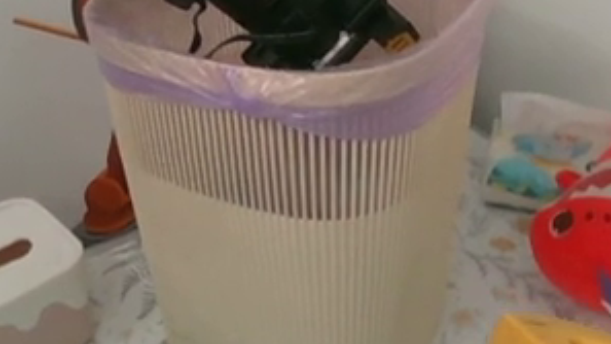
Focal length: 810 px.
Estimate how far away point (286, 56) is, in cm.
53.9
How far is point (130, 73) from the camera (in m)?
0.507
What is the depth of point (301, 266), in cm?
51.3
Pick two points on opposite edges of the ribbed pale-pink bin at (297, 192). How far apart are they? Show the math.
True size ≈ 23.3 cm
Edge pixels: (136, 214), (465, 162)
Size in pixels = √((465 - 136)² + (214 - 162)²) = 333 px
